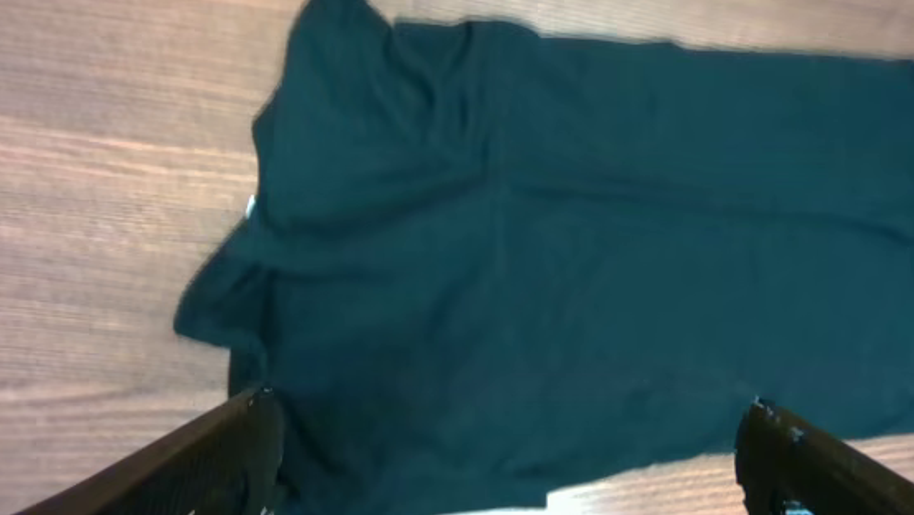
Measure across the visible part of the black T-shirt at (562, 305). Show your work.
Physical span ≈ 34.1 cm
Edge pixels: (549, 39), (572, 482)
Apparent span = √((572 − 549)² + (482 − 39)²) = 444 px
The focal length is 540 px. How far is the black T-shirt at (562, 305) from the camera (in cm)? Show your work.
Distance = focal length × physical span / apparent span = 540 × 34.1 / 444 = 41.5 cm
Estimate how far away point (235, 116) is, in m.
0.37
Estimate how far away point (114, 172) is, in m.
0.35
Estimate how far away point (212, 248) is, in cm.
36.2
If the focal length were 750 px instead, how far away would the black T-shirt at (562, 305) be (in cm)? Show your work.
Distance = focal length × physical span / apparent span = 750 × 34.1 / 444 = 57.6 cm
